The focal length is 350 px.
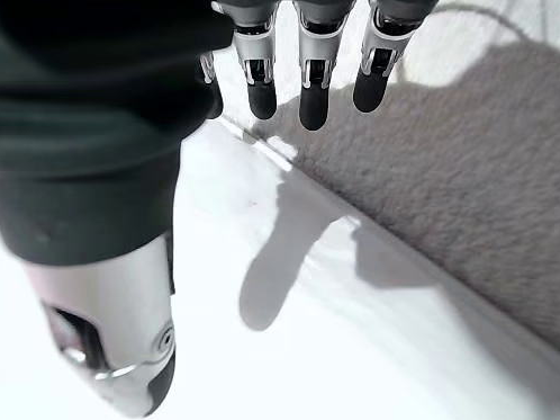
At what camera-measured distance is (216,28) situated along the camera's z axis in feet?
0.200

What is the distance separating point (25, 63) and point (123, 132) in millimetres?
17

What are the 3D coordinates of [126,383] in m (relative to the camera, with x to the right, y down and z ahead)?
(-0.051, 0.057, 0.117)

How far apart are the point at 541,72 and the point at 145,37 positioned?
0.220 m

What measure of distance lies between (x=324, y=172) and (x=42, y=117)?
0.620 ft

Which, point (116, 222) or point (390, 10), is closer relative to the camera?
point (116, 222)

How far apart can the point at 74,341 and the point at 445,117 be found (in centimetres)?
21.7

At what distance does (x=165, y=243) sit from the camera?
0.101 meters

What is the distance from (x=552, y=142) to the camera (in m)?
0.193

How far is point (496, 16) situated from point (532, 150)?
7.9cm

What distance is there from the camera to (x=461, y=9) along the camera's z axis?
21.4cm

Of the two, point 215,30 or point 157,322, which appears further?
point 157,322

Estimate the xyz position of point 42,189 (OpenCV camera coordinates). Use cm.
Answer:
(-4.4, -0.4, 6.5)

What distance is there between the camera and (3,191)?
6.3cm

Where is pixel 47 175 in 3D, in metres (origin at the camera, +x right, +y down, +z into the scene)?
(-0.041, -0.006, 0.061)

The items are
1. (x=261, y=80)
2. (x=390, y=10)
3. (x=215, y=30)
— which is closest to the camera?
(x=215, y=30)

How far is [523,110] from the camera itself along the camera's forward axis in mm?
199

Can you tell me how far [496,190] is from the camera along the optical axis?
204mm

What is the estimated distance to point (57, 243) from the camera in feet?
0.241

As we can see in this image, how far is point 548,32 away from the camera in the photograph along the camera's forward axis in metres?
0.194

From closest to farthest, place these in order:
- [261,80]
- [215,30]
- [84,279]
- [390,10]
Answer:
1. [215,30]
2. [84,279]
3. [390,10]
4. [261,80]

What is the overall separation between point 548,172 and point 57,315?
0.230 metres

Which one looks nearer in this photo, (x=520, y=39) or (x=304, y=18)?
(x=304, y=18)
